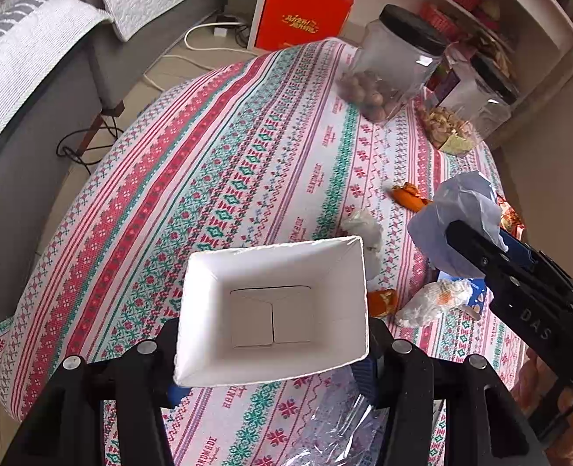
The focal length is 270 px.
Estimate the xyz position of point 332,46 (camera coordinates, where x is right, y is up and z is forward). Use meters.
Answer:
(0.090, 0.345, 0.411)

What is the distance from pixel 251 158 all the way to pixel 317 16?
2.357 feet

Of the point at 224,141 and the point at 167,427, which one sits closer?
the point at 167,427

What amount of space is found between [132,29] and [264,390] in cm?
69.5

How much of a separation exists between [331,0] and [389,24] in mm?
580

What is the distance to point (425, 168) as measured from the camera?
1.148 feet

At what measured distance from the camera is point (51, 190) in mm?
381

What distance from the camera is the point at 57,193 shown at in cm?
40.6

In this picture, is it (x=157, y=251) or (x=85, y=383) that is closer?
(x=85, y=383)

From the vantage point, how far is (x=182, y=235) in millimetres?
227

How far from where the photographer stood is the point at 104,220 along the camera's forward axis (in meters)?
0.208

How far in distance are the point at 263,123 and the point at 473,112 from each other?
1.019 feet

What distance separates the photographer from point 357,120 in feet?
1.151

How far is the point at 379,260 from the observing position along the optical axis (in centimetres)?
26.5

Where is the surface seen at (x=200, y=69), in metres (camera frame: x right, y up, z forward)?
(-0.254, 0.494, 0.677)

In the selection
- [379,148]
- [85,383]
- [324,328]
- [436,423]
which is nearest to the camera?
[85,383]

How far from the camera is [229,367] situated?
0.260 feet

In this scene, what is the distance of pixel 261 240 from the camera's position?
244 mm

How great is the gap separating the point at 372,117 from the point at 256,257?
13.54 inches

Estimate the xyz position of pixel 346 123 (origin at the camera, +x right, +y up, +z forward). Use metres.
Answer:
(0.083, 0.148, 0.341)

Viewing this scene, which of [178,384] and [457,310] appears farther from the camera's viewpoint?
[457,310]

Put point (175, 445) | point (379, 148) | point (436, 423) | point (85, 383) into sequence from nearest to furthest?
1. point (85, 383)
2. point (175, 445)
3. point (436, 423)
4. point (379, 148)

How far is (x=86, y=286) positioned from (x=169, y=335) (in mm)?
169
